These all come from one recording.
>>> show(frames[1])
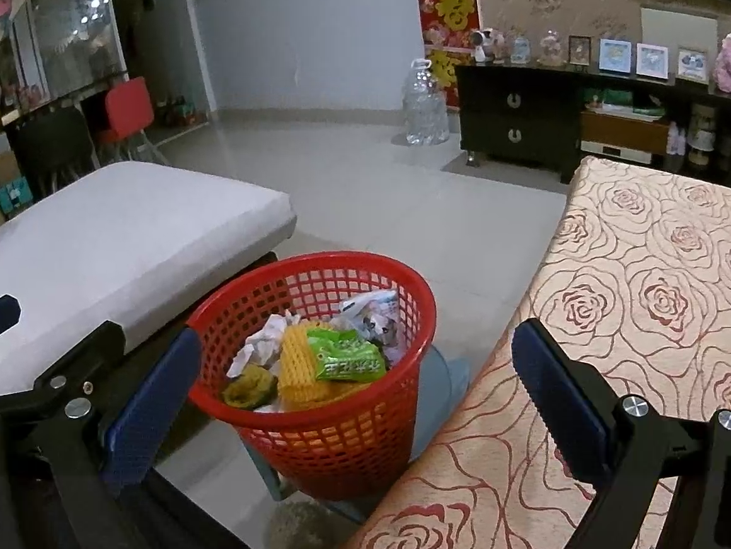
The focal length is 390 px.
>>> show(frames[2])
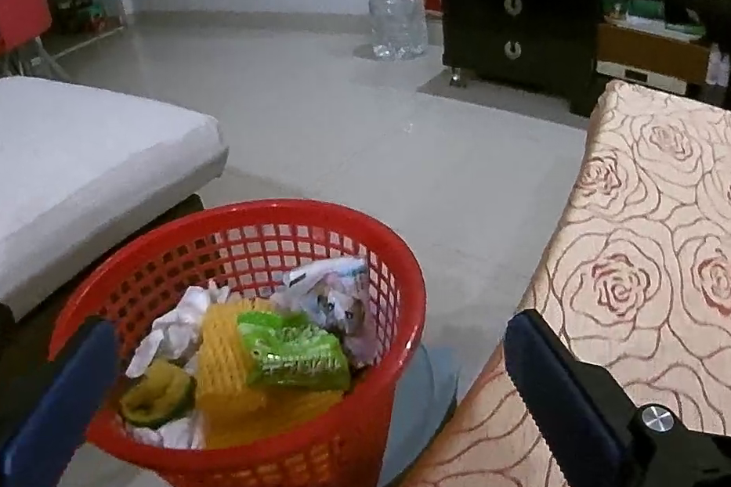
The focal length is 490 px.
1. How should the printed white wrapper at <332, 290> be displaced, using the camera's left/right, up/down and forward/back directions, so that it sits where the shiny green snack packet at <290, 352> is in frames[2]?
25 mm to the left, 31 mm down and 29 mm back
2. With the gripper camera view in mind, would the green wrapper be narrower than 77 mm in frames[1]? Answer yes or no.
yes
